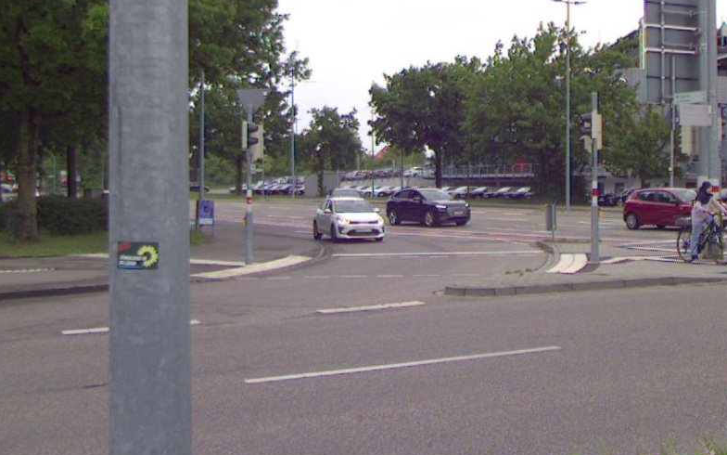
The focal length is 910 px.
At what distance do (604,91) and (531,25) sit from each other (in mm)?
6755

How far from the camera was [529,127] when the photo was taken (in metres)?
62.1

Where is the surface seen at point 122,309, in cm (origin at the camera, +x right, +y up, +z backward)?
(-285, -92, -1107)

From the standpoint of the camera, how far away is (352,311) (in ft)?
34.8

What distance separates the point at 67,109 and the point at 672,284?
18.2 m

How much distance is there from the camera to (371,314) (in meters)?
10.4

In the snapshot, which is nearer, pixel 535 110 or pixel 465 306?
pixel 465 306

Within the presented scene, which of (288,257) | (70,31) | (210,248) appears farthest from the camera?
(70,31)

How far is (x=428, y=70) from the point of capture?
71.8m

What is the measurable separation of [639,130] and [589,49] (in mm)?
9479

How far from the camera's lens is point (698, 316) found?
9.75 meters

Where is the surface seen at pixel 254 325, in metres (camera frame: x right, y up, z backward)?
(-1.13, -0.97, -9.67)

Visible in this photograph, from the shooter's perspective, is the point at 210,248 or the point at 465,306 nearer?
the point at 465,306

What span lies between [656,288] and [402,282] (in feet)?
11.8

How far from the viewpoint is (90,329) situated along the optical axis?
31.6ft

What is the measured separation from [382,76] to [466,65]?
8.57m

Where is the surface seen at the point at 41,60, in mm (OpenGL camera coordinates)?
(-8871, 4439, -25453)

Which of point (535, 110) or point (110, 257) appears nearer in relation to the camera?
point (110, 257)

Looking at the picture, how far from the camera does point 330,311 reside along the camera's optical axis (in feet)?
35.1

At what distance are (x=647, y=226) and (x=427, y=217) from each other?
1057cm

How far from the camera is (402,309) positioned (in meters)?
10.6

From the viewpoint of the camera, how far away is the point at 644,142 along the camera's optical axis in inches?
2266

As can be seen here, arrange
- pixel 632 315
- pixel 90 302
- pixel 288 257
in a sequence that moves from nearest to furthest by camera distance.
pixel 632 315
pixel 90 302
pixel 288 257
